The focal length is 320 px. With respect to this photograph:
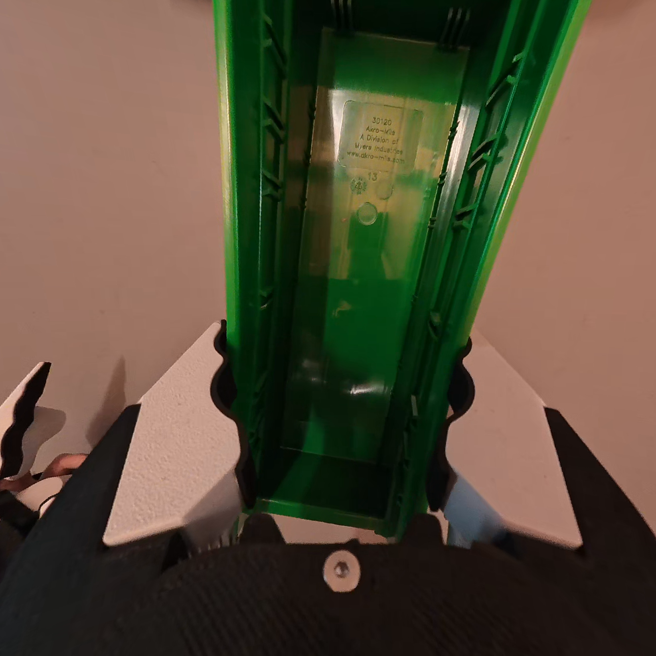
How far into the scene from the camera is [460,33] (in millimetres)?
158

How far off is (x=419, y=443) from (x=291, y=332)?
10.3cm

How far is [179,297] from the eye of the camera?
331mm

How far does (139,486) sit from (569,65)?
36.3 centimetres

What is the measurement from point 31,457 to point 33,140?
0.925 feet

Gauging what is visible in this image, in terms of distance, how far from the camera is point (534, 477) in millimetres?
64

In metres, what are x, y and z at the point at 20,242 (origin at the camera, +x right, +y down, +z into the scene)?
(-0.303, -0.082, 0.339)

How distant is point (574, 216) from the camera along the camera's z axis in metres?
0.266

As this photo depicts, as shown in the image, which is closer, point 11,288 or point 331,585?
point 331,585

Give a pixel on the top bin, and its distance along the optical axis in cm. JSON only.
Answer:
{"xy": [373, 212], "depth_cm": 18.7}

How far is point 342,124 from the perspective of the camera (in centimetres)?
18.0

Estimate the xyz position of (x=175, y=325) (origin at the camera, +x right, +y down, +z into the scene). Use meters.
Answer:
(-0.156, 0.000, 0.339)

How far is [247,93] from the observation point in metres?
0.120

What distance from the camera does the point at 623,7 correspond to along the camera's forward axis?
23.3 cm

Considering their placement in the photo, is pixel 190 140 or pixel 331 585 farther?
pixel 190 140

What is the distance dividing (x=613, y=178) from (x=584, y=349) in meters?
0.145

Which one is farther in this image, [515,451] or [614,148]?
[614,148]

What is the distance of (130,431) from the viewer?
3.08 inches
